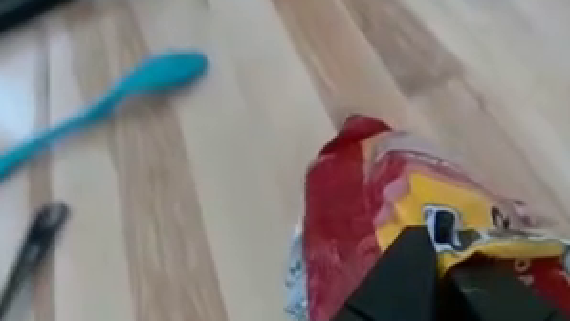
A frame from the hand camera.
Q1. i need the depth for the surface at <555, 222>
A1. Approx. 10.5 inches

Q2. i need the depth for the surface at <515, 121>
A2. Approx. 12.2 inches

Q3. i need the depth for the surface at <423, 20>
A3. Approx. 15.2 inches

Q4. i need the depth for the surface at <551, 79>
A4. Approx. 12.5 inches

Q5. i need the depth for the surface at <10, 171>
A5. Approx. 17.5 inches

Q6. i need the depth for the surface at <373, 25>
A6. Approx. 15.8 inches

Q7. From where this photo was taken, how far away is the surface at <240, 39>?
A7. Approx. 17.5 inches

